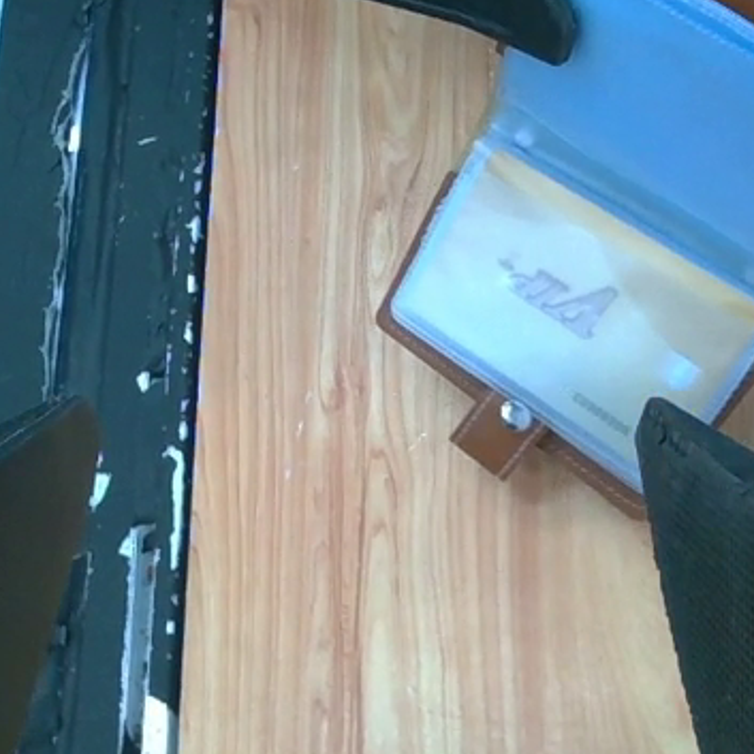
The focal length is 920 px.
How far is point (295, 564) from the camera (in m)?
0.317
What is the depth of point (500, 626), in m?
0.288
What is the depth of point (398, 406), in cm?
31.9
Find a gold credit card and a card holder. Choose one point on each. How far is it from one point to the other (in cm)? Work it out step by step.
Gold credit card: pixel (550, 295), depth ≈ 24.9 cm
Card holder: pixel (693, 165), depth ≈ 21.5 cm
Offset in the image plane ≈ 4.1 cm
Depth offset = 24.9 - 21.5 = 3.4 cm
Straight-line distance = √(offset in the image plane² + depth offset²) = √(4.1² + 3.4²) = 5.3 cm
